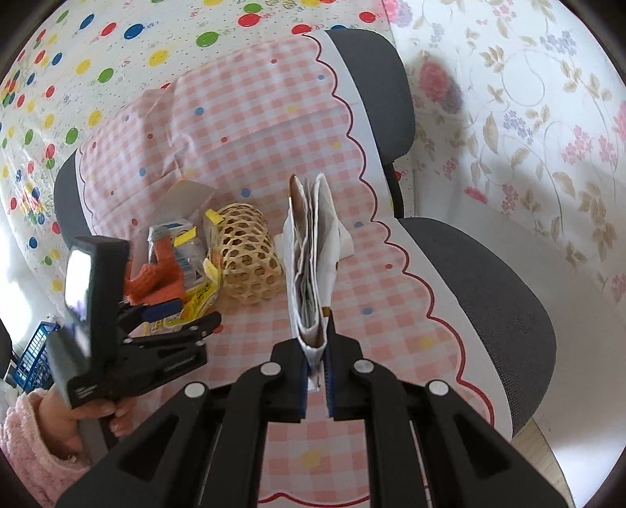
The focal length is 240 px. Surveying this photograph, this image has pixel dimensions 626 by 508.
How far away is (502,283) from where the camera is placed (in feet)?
0.649

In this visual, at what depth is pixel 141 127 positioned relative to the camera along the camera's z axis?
0.896 ft

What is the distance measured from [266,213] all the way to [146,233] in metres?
0.198

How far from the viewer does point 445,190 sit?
0.552 meters

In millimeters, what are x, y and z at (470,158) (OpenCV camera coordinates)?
(355, -235, 416)

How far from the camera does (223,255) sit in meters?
0.258

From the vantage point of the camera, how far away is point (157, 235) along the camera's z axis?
0.277 meters

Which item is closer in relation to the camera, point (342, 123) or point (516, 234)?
point (342, 123)

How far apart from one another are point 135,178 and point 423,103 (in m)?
0.664

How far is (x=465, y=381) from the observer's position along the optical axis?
0.142 m

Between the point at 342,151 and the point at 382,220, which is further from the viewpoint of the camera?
the point at 382,220

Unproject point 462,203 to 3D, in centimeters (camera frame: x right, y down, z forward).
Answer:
(37.6, -15.2, 50.6)

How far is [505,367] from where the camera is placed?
5.30 inches

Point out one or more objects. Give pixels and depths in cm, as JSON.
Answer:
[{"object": "white paper bag", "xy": [311, 250], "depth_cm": 10.6}]

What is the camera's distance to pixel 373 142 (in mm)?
328

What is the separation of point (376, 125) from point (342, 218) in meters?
0.161

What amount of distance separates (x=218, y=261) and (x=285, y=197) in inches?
6.68

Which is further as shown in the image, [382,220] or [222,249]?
[382,220]
